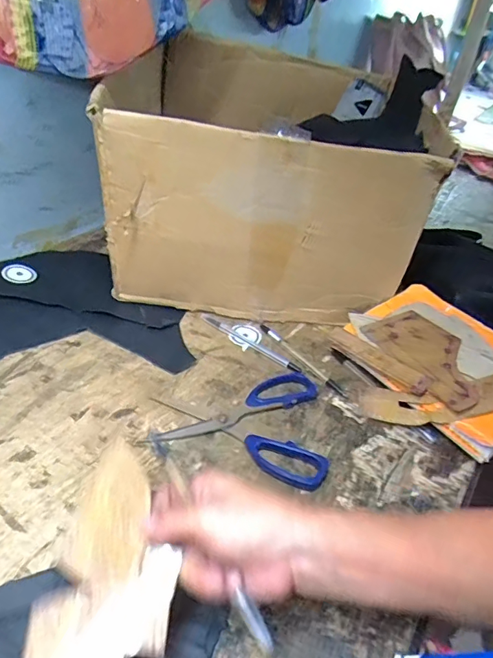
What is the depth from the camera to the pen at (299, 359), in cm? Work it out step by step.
Edges: (260, 324), (346, 397)
Actual span across the view ≈ 13.2 cm
Span in pixels = √((346 − 260)² + (397 − 324)²) = 113 px
Focal length ≈ 470 px
Distance from the camera = focal length × actual span ÷ span in pixels = 470 × 13.2 ÷ 113 = 54.9 cm
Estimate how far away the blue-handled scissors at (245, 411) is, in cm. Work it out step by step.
Edges: (150, 432), (327, 476)
Actual span across the view ≈ 18.3 cm
Span in pixels = √((327 − 150)² + (476 − 432)²) = 182 px
Distance from the camera = focal length × actual span ÷ span in pixels = 470 × 18.3 ÷ 182 = 47.3 cm
